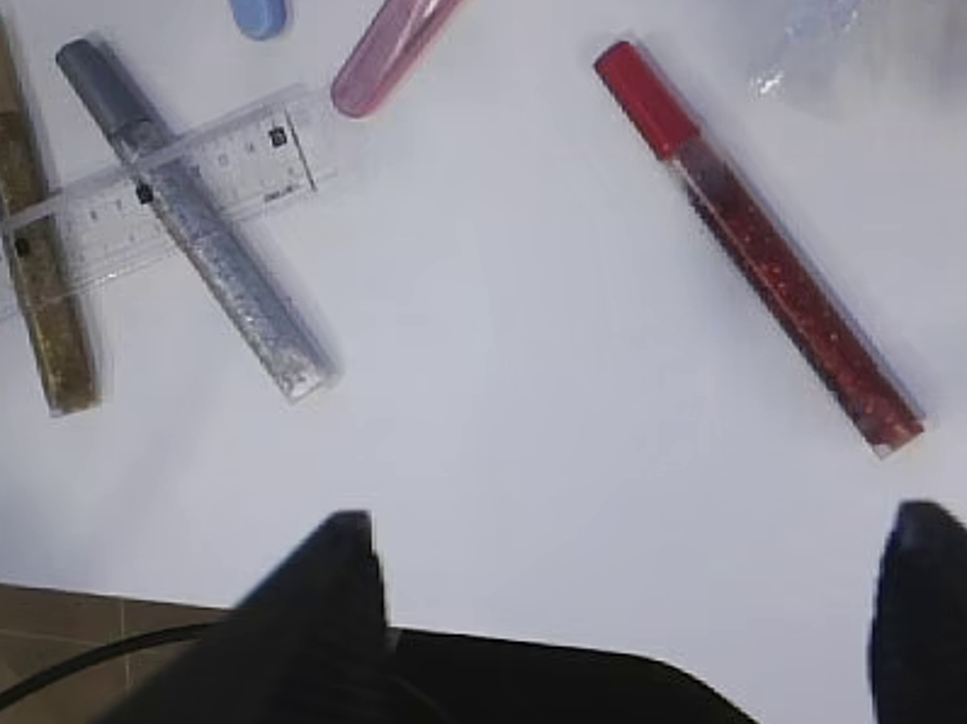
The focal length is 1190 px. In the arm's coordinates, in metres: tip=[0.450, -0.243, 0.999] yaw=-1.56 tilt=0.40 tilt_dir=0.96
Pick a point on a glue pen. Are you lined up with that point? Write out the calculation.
Glue pen: at (754, 246)
Where the gripper would land: (863, 238)
Offset right in the image: about -0.028 m
Offset up in the image: about -0.002 m
Image right, in the arm's axes = (cos(yaw), sin(yaw)) = (cos(-1.56), sin(-1.56)) = (0.011, -1.000)
Image up, in the arm's axes = (-sin(yaw), cos(yaw)) = (1.000, 0.011)
Move = offset right * image right + offset up * image up = -0.028 * (0.011, -1.000) + (-0.002) * (1.000, 0.011) = (-0.002, 0.028) m
New position = tip + move = (0.450, -0.243) + (-0.002, 0.028) = (0.448, -0.215) m
Distance to move = sqrt((-0.002)^2 + 0.028^2) = 0.028 m
Lined up (within 0.02 m)? 0.028 >= 0.02, so no
